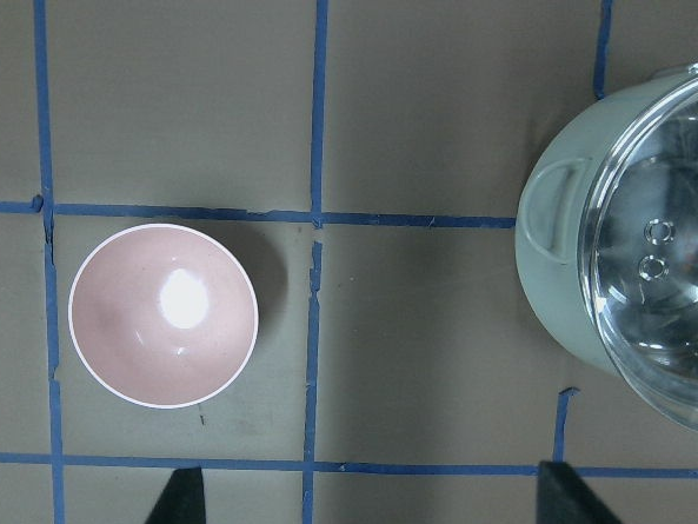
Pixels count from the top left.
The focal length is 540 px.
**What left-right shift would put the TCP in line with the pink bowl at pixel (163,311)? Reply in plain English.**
To line the gripper up with the pink bowl, it needs to move 15.8 centimetres to the left.

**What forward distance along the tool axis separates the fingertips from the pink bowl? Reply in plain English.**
The gripper's remaining advance to be level with the pink bowl is 33.0 centimetres.

